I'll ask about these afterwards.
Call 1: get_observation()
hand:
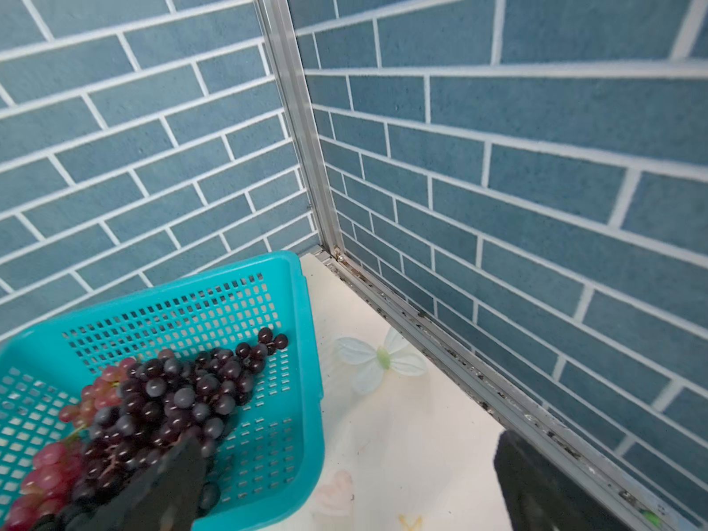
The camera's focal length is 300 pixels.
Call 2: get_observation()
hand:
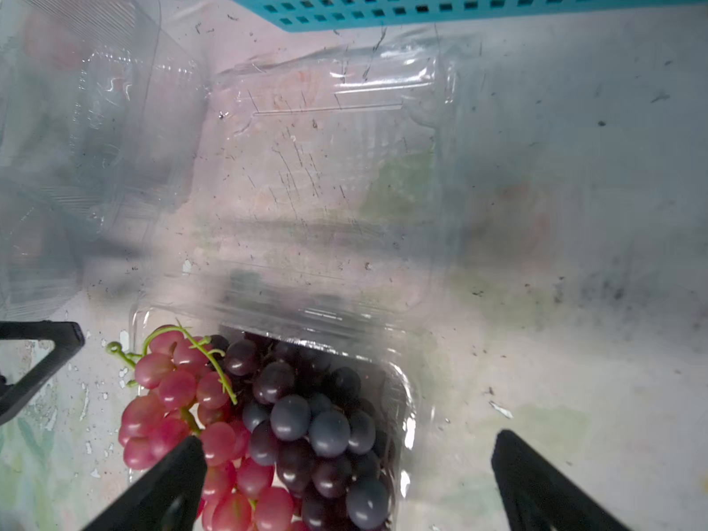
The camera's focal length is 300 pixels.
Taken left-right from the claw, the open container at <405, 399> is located 1.5 in to the right.
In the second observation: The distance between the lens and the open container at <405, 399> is 6.9 in.
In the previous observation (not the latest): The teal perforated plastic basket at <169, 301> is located 13.1 in from the end effector's fingertips.
